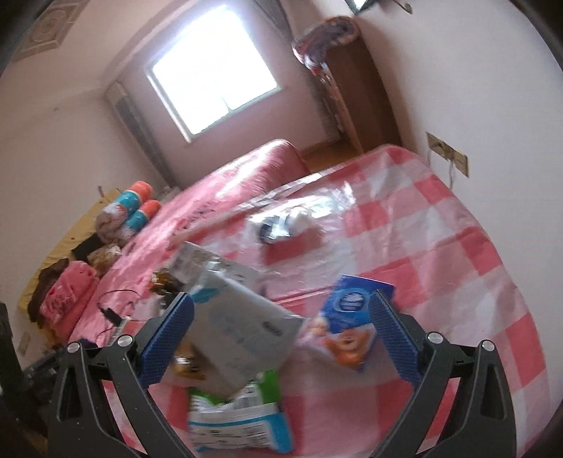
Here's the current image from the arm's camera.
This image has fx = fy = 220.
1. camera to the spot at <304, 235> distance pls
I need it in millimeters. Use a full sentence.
Looking through the camera, the spot at <304, 235> is about 290 millimeters away.
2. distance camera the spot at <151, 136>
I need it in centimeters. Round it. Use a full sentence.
From where the picture was taken, the spot at <151, 136> is about 245 centimeters away.
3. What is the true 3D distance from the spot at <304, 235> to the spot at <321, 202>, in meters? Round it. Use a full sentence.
The direct distance between the spot at <304, 235> and the spot at <321, 202> works out to 0.07 meters.
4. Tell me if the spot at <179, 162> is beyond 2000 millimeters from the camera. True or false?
true
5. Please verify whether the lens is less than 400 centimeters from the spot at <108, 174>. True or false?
true
